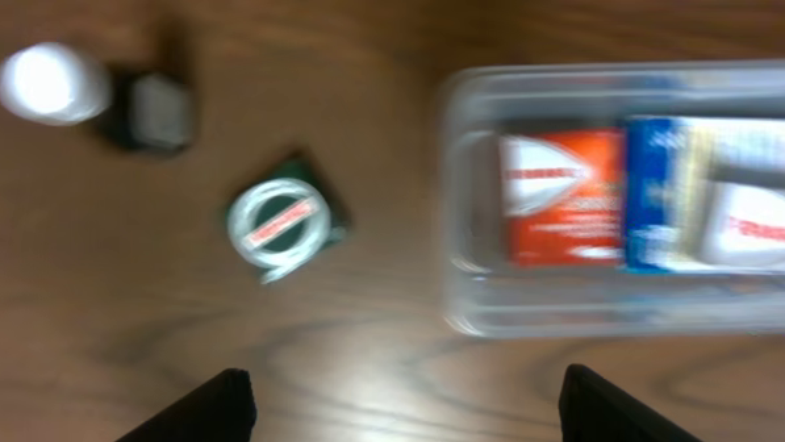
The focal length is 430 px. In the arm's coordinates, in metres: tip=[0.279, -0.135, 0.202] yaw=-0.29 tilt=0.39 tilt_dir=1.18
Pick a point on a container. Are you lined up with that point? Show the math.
Container: at (508, 301)
Spot straight below the gripper: (382, 262)
Gap right in the image ≈ 0.093 m
Gap up in the image ≈ -0.029 m
Image right, in the arm's axes = (cos(yaw), sin(yaw)) = (cos(-0.29), sin(-0.29)) = (0.958, -0.286)
Image up, in the arm's axes = (-sin(yaw), cos(yaw)) = (0.286, 0.958)
Move = gap right × image right + gap up × image up = 0.093 × (0.958, -0.286) + (-0.029) × (0.286, 0.958) = (0.081, -0.054) m
Target = tip + move = (0.279, -0.135) + (0.081, -0.054) = (0.360, -0.189) m
Length of the move = √(0.081² + (-0.054)²) = 0.097 m
Lined up (within 0.02 m)? 0.097 ≥ 0.02, so no
